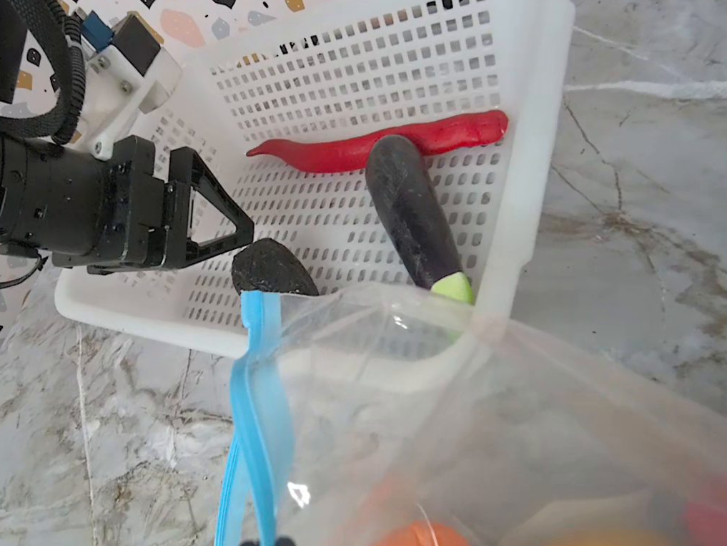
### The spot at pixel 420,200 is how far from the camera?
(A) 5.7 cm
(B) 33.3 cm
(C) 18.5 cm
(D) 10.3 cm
(B)

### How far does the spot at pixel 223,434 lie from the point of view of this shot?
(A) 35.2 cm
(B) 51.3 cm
(A)

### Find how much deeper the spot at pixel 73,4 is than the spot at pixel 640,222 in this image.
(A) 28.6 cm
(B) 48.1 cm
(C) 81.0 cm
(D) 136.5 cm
(A)

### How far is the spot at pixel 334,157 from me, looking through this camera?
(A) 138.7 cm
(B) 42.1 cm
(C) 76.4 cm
(B)

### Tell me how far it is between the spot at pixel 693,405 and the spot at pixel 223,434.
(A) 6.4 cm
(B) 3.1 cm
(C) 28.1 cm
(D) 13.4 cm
(C)

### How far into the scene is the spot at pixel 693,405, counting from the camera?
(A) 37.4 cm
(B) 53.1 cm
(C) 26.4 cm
(C)

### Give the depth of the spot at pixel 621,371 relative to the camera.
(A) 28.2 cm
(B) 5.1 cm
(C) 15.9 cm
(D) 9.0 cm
(A)

